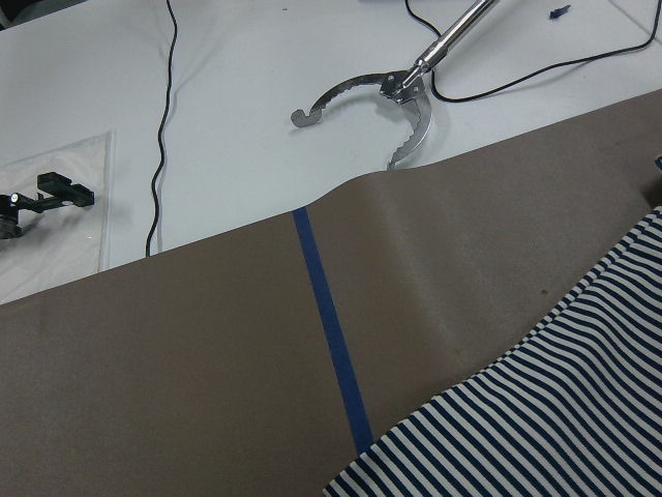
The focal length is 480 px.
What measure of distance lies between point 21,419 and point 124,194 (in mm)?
302

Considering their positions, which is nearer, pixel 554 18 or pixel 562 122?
pixel 562 122

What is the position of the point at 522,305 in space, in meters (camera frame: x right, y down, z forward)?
(0.107, 0.031, 0.270)

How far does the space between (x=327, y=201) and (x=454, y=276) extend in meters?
0.104

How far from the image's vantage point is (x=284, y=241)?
32.7 centimetres

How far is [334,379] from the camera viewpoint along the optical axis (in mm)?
268

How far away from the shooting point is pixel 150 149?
0.573 meters

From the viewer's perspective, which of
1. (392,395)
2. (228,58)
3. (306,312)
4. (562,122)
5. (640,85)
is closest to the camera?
(392,395)

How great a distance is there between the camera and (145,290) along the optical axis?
12.90 inches

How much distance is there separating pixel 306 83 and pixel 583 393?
0.472 m

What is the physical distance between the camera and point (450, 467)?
0.719 feet

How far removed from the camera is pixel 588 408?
0.228 meters

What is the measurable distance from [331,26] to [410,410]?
547 mm

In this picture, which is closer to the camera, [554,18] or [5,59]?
[554,18]

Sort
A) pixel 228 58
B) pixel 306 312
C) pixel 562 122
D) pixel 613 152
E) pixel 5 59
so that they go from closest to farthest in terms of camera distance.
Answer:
1. pixel 306 312
2. pixel 613 152
3. pixel 562 122
4. pixel 228 58
5. pixel 5 59

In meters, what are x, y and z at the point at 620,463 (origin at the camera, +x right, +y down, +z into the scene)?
(0.129, 0.095, 0.214)

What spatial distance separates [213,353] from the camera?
0.291 meters

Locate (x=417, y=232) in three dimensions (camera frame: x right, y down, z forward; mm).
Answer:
(55, -12, 310)

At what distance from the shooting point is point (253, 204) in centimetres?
49.5

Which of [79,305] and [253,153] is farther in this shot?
[253,153]

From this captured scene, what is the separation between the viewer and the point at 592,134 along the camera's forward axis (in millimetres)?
325

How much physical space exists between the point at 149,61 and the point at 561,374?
665 millimetres

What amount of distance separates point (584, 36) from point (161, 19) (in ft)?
1.942
